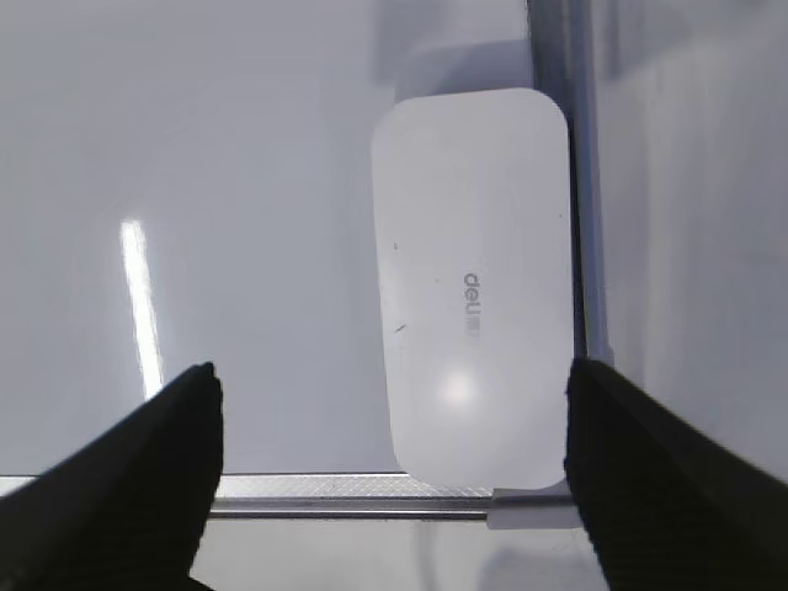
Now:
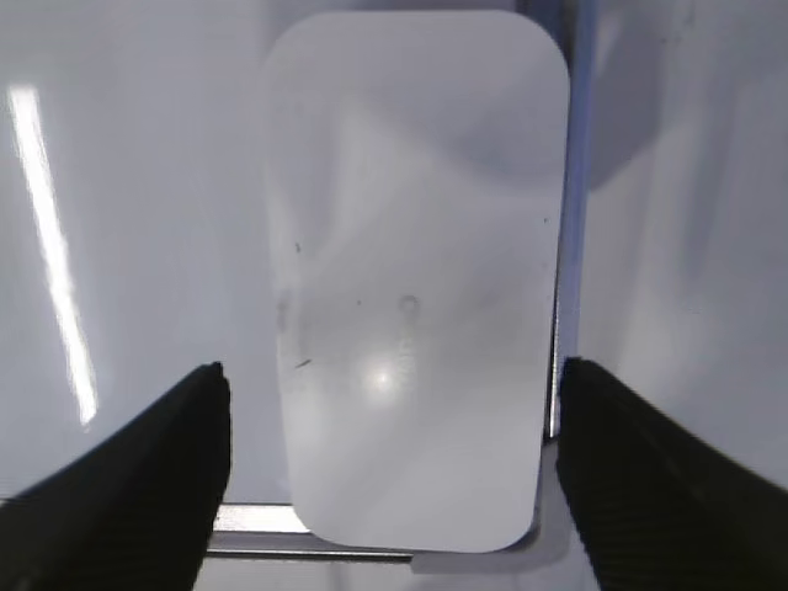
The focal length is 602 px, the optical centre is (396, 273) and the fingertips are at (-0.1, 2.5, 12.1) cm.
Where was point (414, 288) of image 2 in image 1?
[473, 267]
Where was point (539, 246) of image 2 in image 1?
[556, 233]
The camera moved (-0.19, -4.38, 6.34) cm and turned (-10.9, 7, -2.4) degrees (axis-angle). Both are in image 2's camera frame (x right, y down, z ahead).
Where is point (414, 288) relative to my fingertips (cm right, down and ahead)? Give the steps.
In image 1: (473, 267)
Lens distortion: small
With the camera's turn undone = (473, 267) rotated by (10.9, -7, 2.4) degrees = (402, 153)
Shift in y = 153 - 288 = -135 px
Pixels from centre = 153 - 273 = -120 px
Depth = (focal length · move down - pixels from centre · move ahead) / shift = (602 · (-4.38) - (-120) · 6.34) / (-135) = (-2636.76 - (-760.8)) / (-135) = -1875.96 / (-135) = 13.9 cm
Right of the camera = (x - centre x) · depth / focal length = (414 - 396) · 13.9 / 602 = 0.4 cm
Down from the camera = (y - centre y) · depth / focal length = (288 - 273) · 13.9 / 602 = 0.3 cm
Offset = (right, down, depth) - fingertips = (0.4, 0.3, 13.9) - (-0.1, 2.5, 12.1) = (0.5, -2.2, 1.8) cm
Between the fingers? no
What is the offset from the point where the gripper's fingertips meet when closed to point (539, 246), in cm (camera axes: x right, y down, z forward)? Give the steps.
In image 1: (556, 233)
Lens distortion: small
With the camera's turn undone = (556, 233) rotated by (10.9, -7, 2.4) degrees = (487, 123)
Shift in y = 123 - 246 = -123 px
Pixels from centre = 123 - 273 = -150 px
Depth = (focal length · move down - pixels from centre · move ahead) / shift = (602 · (-4.38) - (-150) · 6.34) / (-123) = (-2636.76 - (-951)) / (-123) = -1685.76 / (-123) = 13.7 cm
Right of the camera = (x - centre x) · depth / focal length = (539 - 396) · 13.7 / 602 = 3.3 cm
Down from the camera = (y - centre y) · depth / focal length = (246 - 273) · 13.7 / 602 = -0.6 cm
Offset = (right, down, depth) - fingertips = (3.3, -0.6, 13.7) - (-0.1, 2.5, 12.1) = (3.4, -3.1, 1.6) cm
Between the fingers? no
